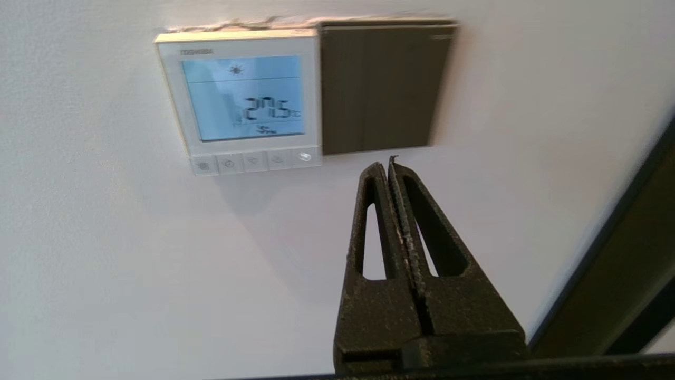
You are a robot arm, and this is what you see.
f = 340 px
Which is the more distant of the surface at (x=129, y=41) and the surface at (x=340, y=235)?
=> surface at (x=340, y=235)
What is the true 3D distance from the surface at (x=340, y=235) to the surface at (x=97, y=108)? Report lengths in cm. Just the number.
=> 19.6
Where along the depth axis is the surface at (x=384, y=17), counting from the camera? Report lengths in cm. Just the number.
=> 20.5
Which would the camera see as farther away: the surface at (x=97, y=108) or the surface at (x=633, y=136)?
=> surface at (x=633, y=136)
